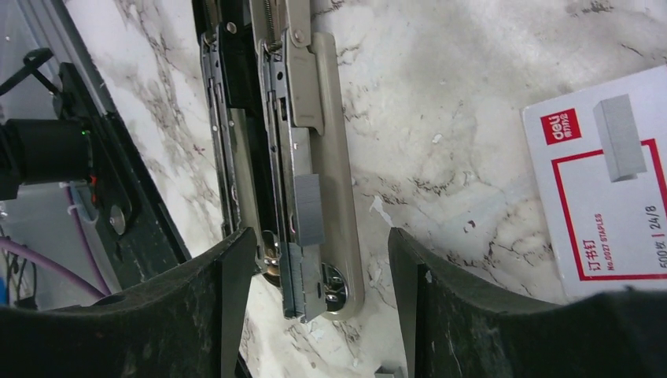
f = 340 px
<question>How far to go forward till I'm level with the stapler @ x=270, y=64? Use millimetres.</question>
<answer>72 millimeters</answer>
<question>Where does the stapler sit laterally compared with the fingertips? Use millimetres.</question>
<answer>left 26 millimeters</answer>
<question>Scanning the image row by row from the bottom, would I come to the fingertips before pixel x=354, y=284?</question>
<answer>no</answer>
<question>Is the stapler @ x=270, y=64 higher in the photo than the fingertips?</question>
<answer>yes</answer>
